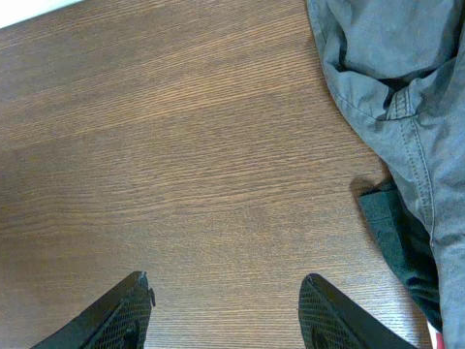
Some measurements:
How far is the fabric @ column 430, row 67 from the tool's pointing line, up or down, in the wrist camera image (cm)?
4.6 cm up in the wrist view.
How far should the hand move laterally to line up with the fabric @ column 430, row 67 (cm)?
15.6 cm right, approximately.
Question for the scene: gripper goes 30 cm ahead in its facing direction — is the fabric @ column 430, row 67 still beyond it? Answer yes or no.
No
